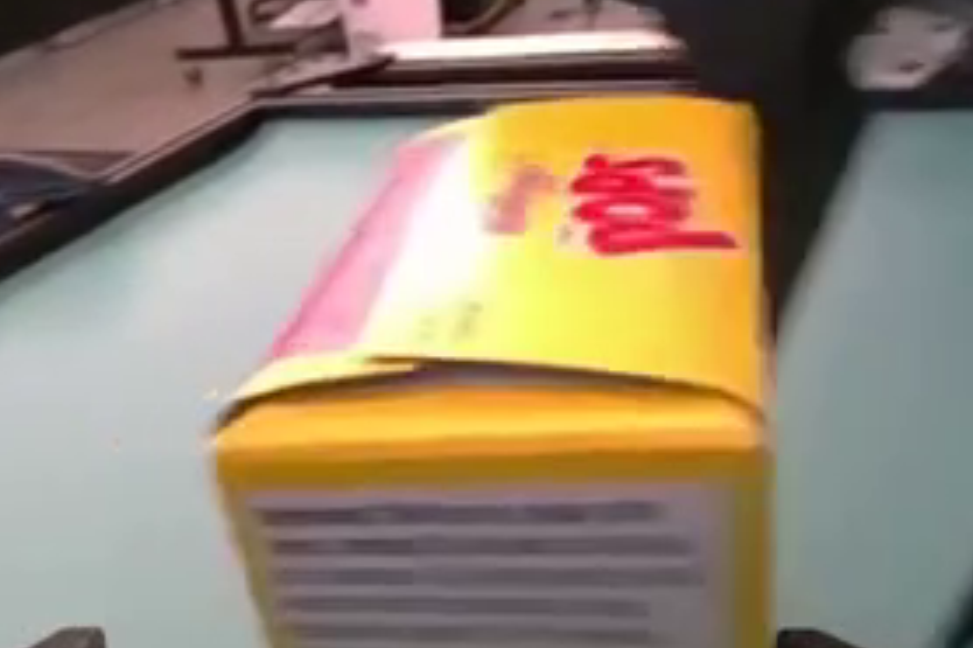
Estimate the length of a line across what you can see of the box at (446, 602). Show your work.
Physical size ≈ 3.9 cm
Edge pixels: (256, 605), (766, 597)
Size in the image = √((766 - 256)² + (605 - 597)²) = 510 px
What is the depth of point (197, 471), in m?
0.329
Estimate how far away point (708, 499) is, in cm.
7.6
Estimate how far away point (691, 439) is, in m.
0.074
